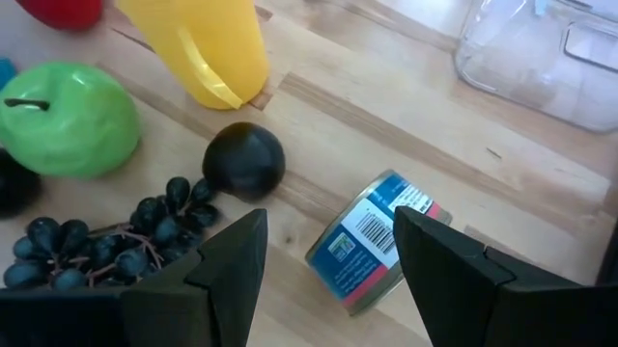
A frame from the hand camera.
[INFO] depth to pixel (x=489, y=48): 269 millimeters
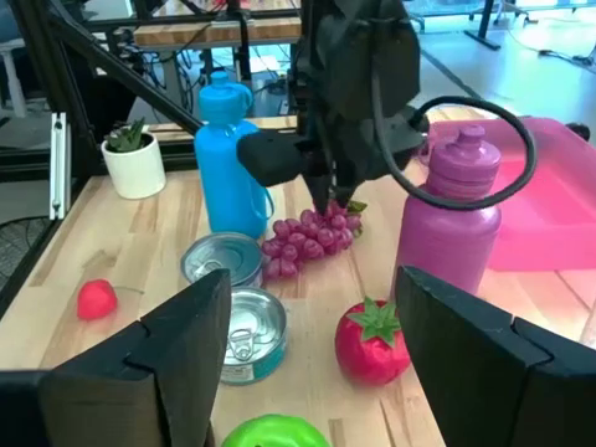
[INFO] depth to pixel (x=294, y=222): 457 millimeters
